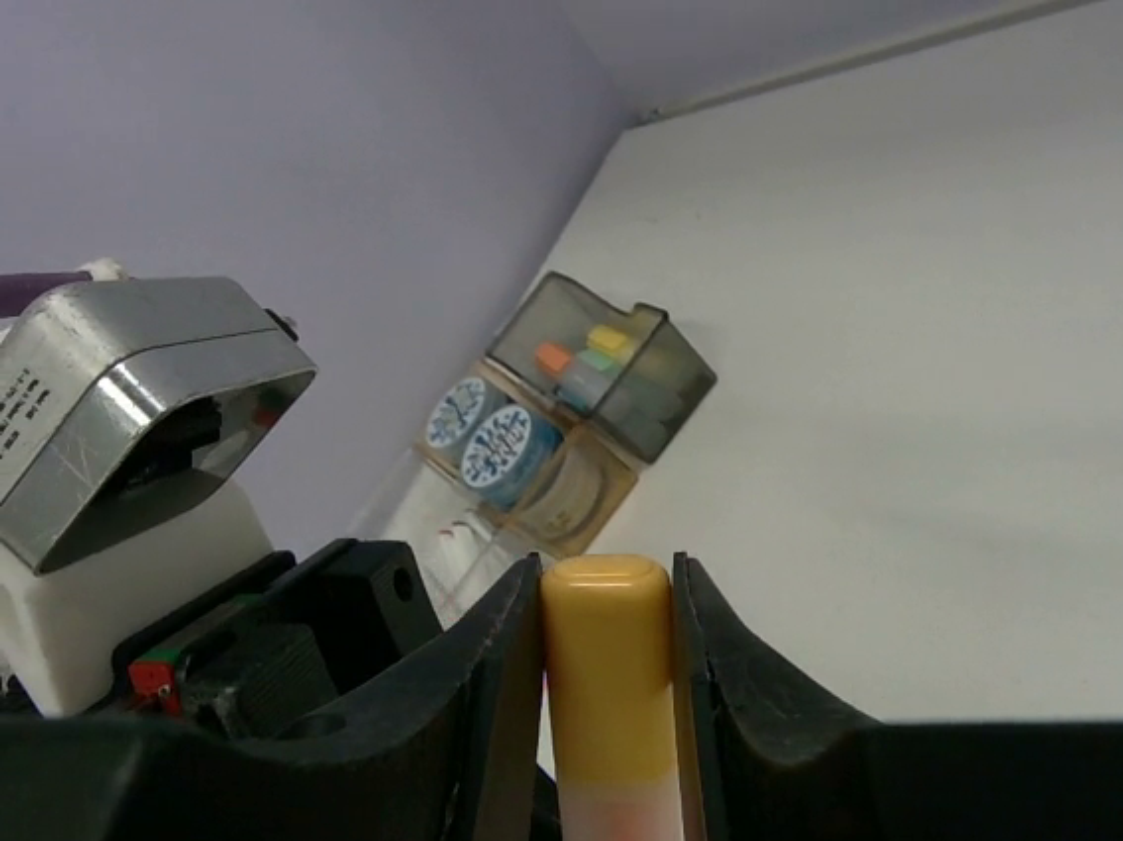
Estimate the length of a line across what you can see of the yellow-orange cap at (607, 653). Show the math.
Physical size: about 4.3 cm
Endpoints: (605, 556), (611, 779)
Size in the image = sqrt((611 - 605)^2 + (779 - 556)^2) = 223 px
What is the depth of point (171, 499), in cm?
13.6
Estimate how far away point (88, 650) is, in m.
0.124
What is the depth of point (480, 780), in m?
0.081
